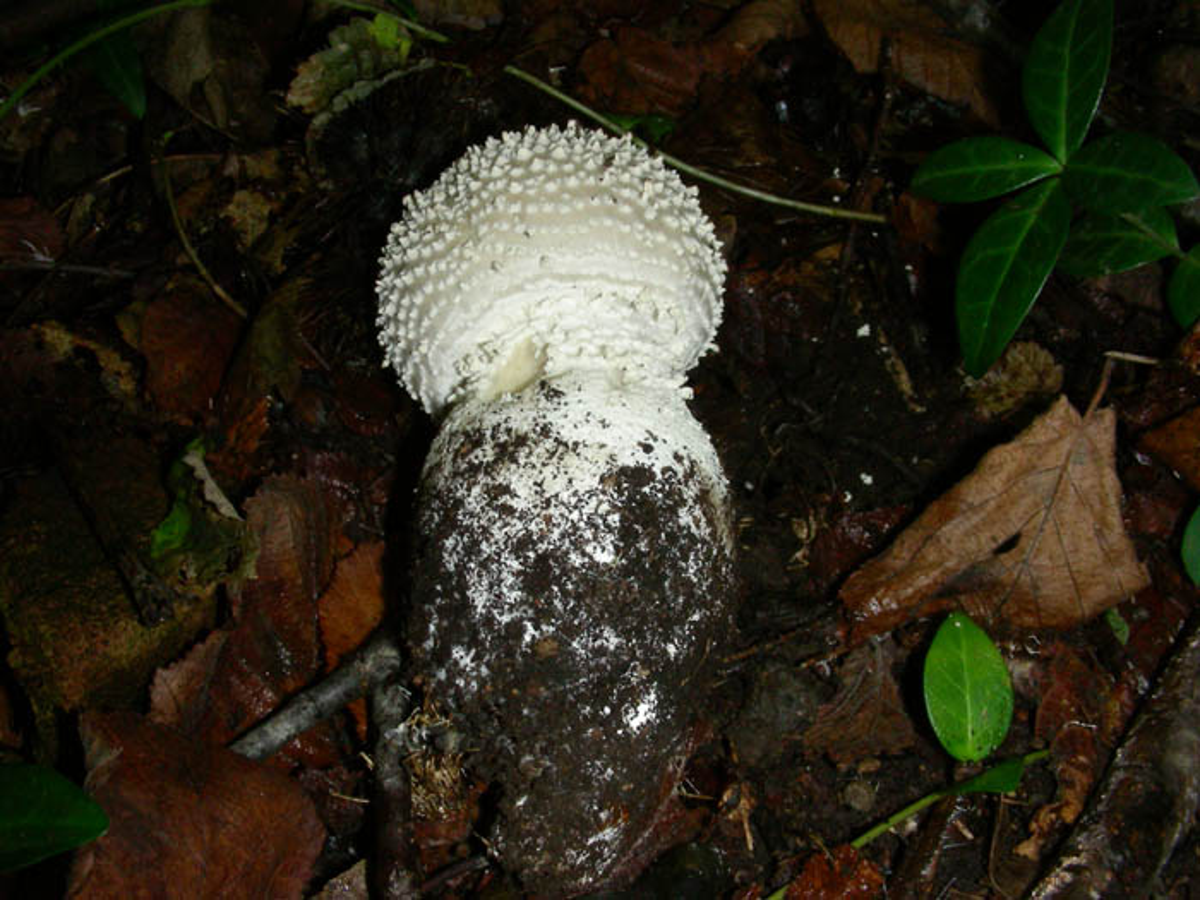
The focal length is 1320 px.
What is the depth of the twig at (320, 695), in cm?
25.4
